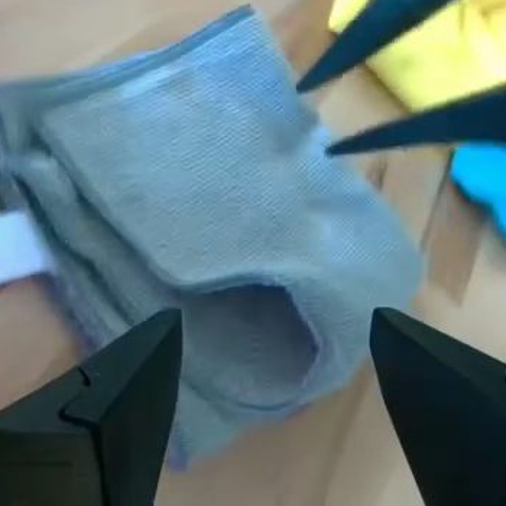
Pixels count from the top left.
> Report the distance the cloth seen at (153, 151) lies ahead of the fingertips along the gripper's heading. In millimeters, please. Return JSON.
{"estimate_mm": 100}
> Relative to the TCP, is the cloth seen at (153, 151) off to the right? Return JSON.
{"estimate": false}
